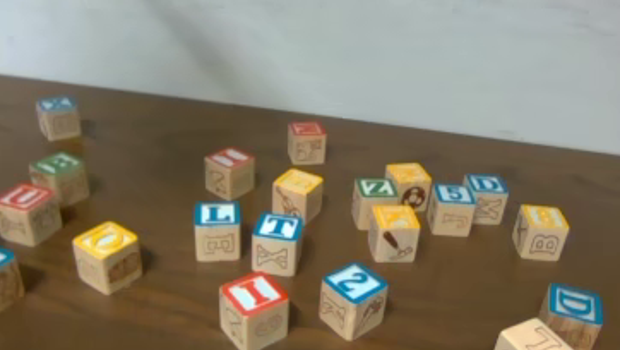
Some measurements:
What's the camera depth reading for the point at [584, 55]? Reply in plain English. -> About 55.2 centimeters from the camera.
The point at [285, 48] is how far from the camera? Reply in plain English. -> It's roughly 60.1 centimeters from the lens.
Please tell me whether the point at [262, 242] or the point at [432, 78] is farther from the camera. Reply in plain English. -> The more distant is the point at [432, 78].
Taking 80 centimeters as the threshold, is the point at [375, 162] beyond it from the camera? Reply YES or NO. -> NO
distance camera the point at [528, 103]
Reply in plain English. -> About 58.4 centimeters from the camera.
